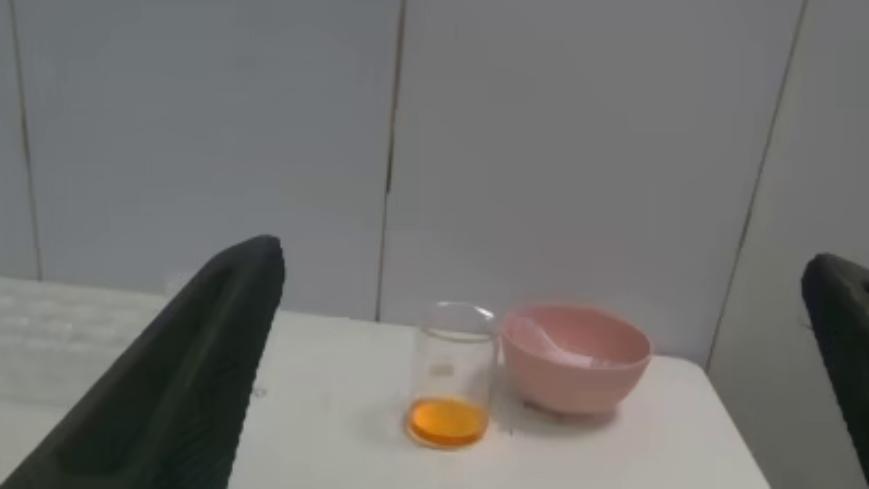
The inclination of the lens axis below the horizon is 17 deg.
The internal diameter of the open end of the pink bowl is 143 mm.
